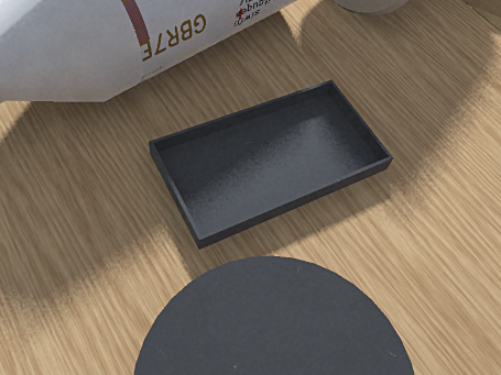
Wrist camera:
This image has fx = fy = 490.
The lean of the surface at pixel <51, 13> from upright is 53 degrees.
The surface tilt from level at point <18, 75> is 70 degrees.
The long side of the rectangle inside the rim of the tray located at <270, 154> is 9.7 cm.
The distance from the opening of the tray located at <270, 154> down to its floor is 0.8 cm.
